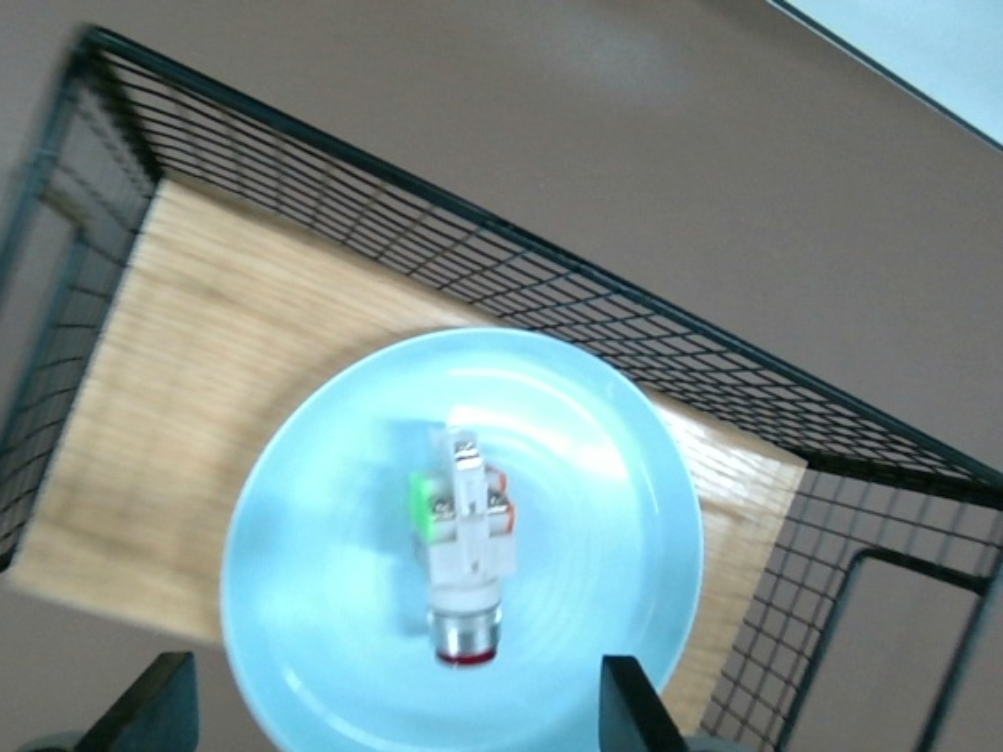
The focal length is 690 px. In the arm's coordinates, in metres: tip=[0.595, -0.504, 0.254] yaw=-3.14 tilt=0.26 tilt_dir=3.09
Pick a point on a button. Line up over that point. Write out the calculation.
Button: at (463, 559)
Going straight down, the gripper lands at: (349, 575)
Gap right in the picture ≈ 0.034 m
Gap up in the picture ≈ 0.014 m
Picture right, in the arm's axes = (cos(yaw), sin(yaw)) = (cos(-3.14), sin(-3.14)) = (-1.000, -0.002)
Picture up, in the arm's axes = (-sin(yaw), cos(yaw)) = (0.002, -1.000)
Move = gap right × picture right + gap up × picture up = 0.034 × (-1.000, -0.002) + 0.014 × (0.002, -1.000) = (-0.034, -0.014) m
Target = tip + move = (0.595, -0.504) + (-0.034, -0.014) = (0.561, -0.518) m
Distance to move = √((-0.034)² + (-0.014)²) = 0.037 m
Lined up to begin with (within 0.02 m)? 0.037 ≥ 0.02, so no
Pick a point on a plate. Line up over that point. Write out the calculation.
Plate: at (614, 534)
Going straight down, the gripper lands at: (349, 575)
Gap right in the picture ≈ 0.108 m
Gap up in the picture ≈ 0.008 m
Picture right, in the arm's axes = (cos(yaw), sin(yaw)) = (cos(-3.14), sin(-3.14)) = (-1.000, -0.002)
Picture up, in the arm's axes = (-sin(yaw), cos(yaw)) = (0.002, -1.000)
Move = gap right × picture right + gap up × picture up = 0.108 × (-1.000, -0.002) + 0.008 × (0.002, -1.000) = (-0.108, -0.008) m
Target = tip + move = (0.595, -0.504) + (-0.108, -0.008) = (0.487, -0.512) m
Distance to move = √((-0.108)² + (-0.008)²) = 0.108 m
Lined up to begin with (within 0.02 m)? 0.108 ≥ 0.02, so no
